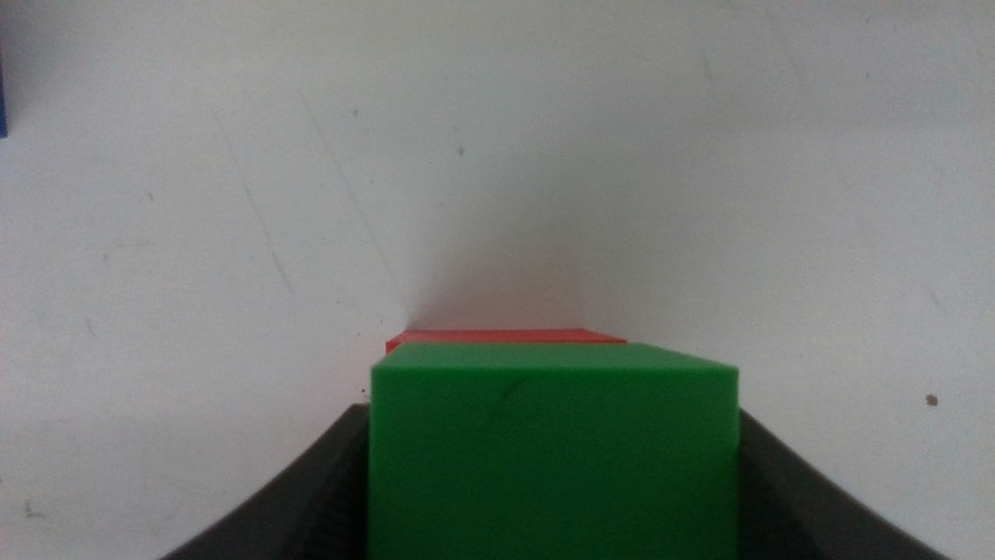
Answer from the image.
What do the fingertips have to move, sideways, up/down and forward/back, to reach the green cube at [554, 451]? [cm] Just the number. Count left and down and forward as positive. (-0.1, -1.5, -1.8)
